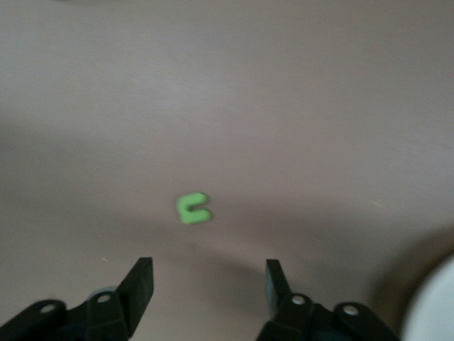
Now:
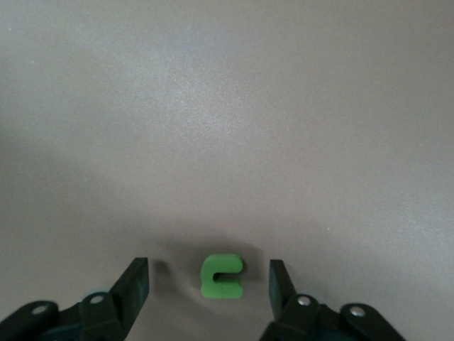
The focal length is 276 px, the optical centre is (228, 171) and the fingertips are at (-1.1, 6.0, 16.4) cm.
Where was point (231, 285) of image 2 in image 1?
[201, 212]
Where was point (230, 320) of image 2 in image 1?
[207, 237]
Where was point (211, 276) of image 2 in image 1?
[185, 208]
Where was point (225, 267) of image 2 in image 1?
[193, 200]
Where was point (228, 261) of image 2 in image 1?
[195, 196]
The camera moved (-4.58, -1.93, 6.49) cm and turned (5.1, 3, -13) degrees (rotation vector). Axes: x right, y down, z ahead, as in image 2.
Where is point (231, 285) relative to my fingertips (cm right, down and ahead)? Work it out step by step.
Same point in image 1: (201, 212)
Lens distortion: small
Corrected for the turn = (201, 212) rotated by (-5.1, -3, 13) degrees = (174, 229)
Parallax in x = 174 - 231 = -57 px
Pixels from centre = 174 - 228 = -54 px
Depth = (focal length * move right - pixels from centre * move ahead) / parallax = (276 * (-4.58) - (-54) * 6.49) / (-57) = (-1264.08 - (-350.46)) / (-57) = -913.62 / (-57) = 16.0 cm
Right of the camera = (x - centre x) * depth / focal length = (231 - 228) * 16.0 / 276 = 0.2 cm
Down from the camera = (y - centre y) * depth / focal length = (285 - 171) * 16.0 / 276 = 6.6 cm
Offset = (right, down, depth) - fingertips = (0.2, 6.6, 16.0) - (-1.1, 6.0, 16.4) = (1.3, 0.6, -0.4) cm
Would closing now pinch that exact spot? yes
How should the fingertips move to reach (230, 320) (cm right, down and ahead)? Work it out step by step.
Same point in image 1: (207, 237)
Lens distortion: small
Corrected for the turn = (207, 237) rotated by (-5.1, -3, 13) degrees = (174, 256)
Parallax in y = 256 - 320 = -64 px
Pixels from centre = 256 - 171 = 85 px
Depth = (focal length * move down - pixels from centre * move ahead) / parallax = (276 * (-1.93) - 85 * 6.49) / (-64) = (-532.68 - 551.65) / (-64) = -1084.33 / (-64) = 16.9 cm
Right of the camera = (x - centre x) * depth / focal length = (230 - 228) * 16.9 / 276 = 0.1 cm
Down from the camera = (y - centre y) * depth / focal length = (320 - 171) * 16.9 / 276 = 9.1 cm
Offset = (right, down, depth) - fingertips = (0.1, 9.1, 16.9) - (-1.1, 6.0, 16.4) = (1.2, 3.1, 0.5) cm
Would closing now pinch that exact spot? no
